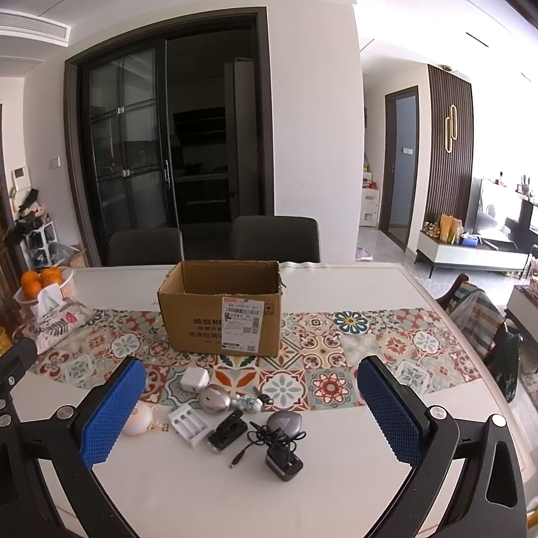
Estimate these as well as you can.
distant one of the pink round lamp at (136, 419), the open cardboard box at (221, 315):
the open cardboard box
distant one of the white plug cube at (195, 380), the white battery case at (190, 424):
the white plug cube
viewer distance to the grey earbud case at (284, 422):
35.6 centimetres
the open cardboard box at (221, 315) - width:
23.1 centimetres
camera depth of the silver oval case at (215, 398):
39.8 centimetres
